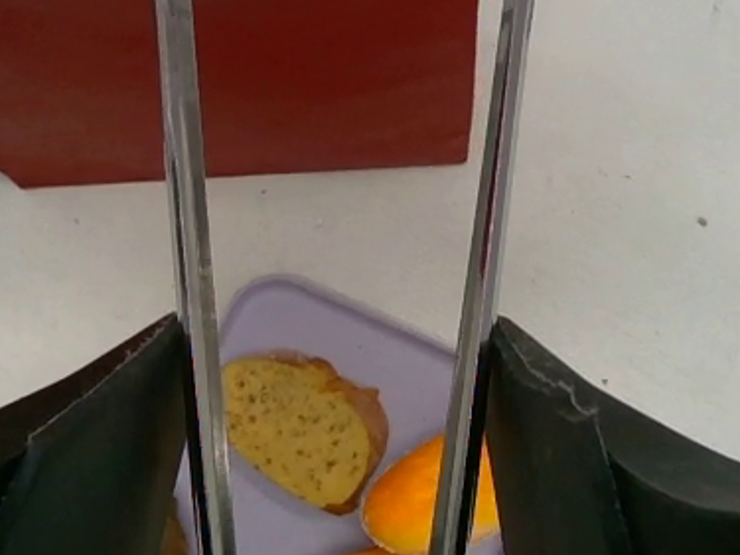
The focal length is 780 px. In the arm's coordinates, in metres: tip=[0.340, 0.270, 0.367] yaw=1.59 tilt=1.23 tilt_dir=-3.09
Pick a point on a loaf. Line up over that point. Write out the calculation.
Loaf: pixel (310, 429)
Where the gripper would land: (403, 455)
Offset right in the picture ≈ -0.056 m
Offset up in the picture ≈ 0.016 m
Picture right, in the arm's axes = (cos(yaw), sin(yaw)) = (cos(1.59), sin(1.59)) = (-0.019, 1.000)
Picture up, in the arm's axes = (-sin(yaw), cos(yaw)) = (-1.000, -0.019)
Move = offset right × picture right + offset up × picture up = -0.056 × (-0.019, 1.000) + 0.016 × (-1.000, -0.019) = (-0.015, -0.056) m
Goal = tip + move = (0.340, 0.270) + (-0.015, -0.056) = (0.325, 0.214) m
Length of the move = √((-0.015)² + (-0.056)²) = 0.058 m
Lined up to begin with (within 0.02 m)? 0.058 ≥ 0.02, so no
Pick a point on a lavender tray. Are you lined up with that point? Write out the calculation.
Lavender tray: pixel (287, 538)
Where the gripper would land: (403, 455)
Offset right in the picture ≈ -0.072 m
Offset up in the picture ≈ -0.046 m
Picture right, in the arm's axes = (cos(yaw), sin(yaw)) = (cos(1.59), sin(1.59)) = (-0.019, 1.000)
Picture up, in the arm's axes = (-sin(yaw), cos(yaw)) = (-1.000, -0.019)
Move = offset right × picture right + offset up × picture up = -0.072 × (-0.019, 1.000) + (-0.046) × (-1.000, -0.019) = (0.047, -0.071) m
Goal = tip + move = (0.340, 0.270) + (0.047, -0.071) = (0.387, 0.199) m
Length of the move = √(0.047² + (-0.071)²) = 0.085 m
Lined up (within 0.02 m)? 0.085 ≥ 0.02, so no
